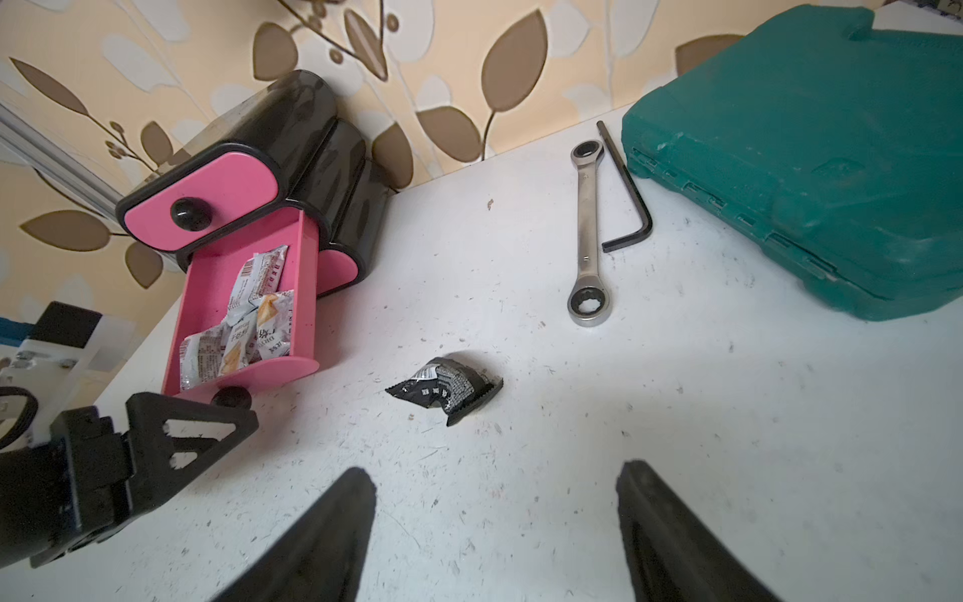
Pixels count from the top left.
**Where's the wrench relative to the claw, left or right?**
Right.

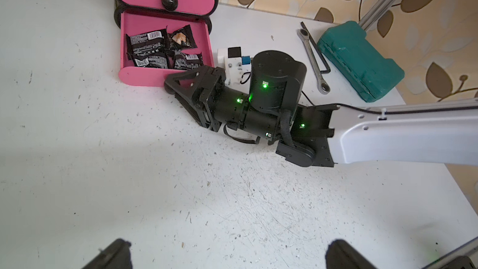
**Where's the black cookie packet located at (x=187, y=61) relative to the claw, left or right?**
Left.

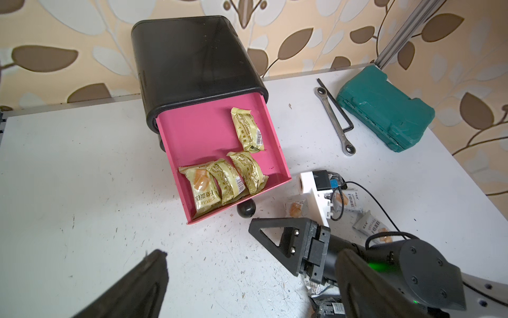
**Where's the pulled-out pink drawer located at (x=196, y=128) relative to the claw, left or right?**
Left.

